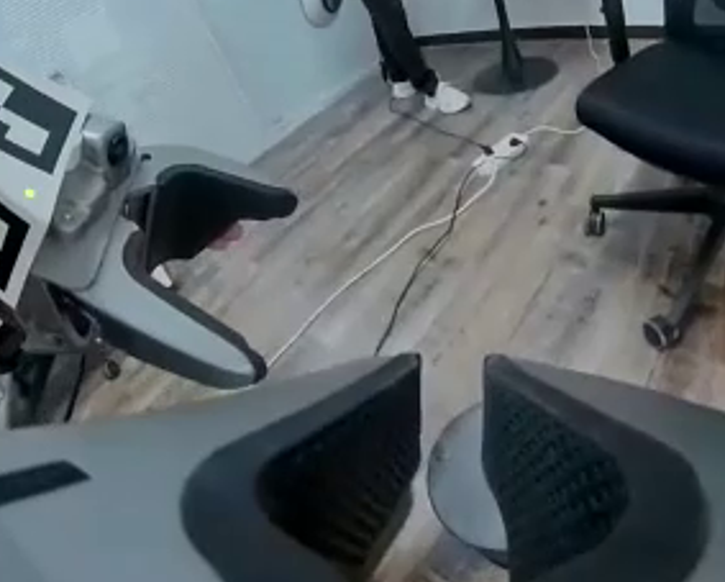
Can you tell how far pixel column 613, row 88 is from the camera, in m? 0.490 m
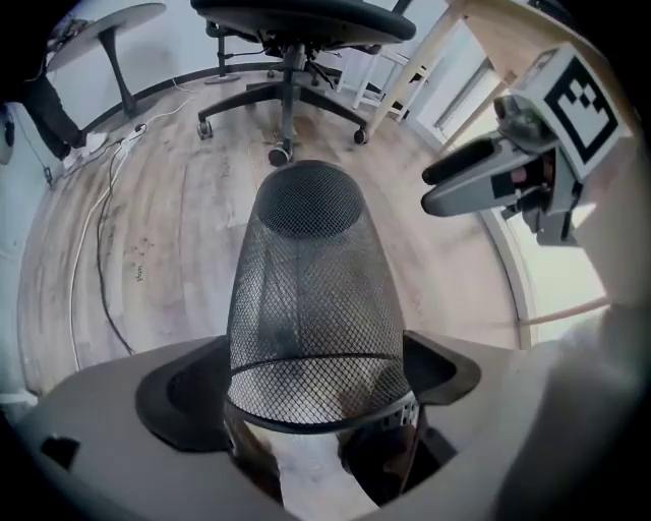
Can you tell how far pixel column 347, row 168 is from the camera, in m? 0.479 m
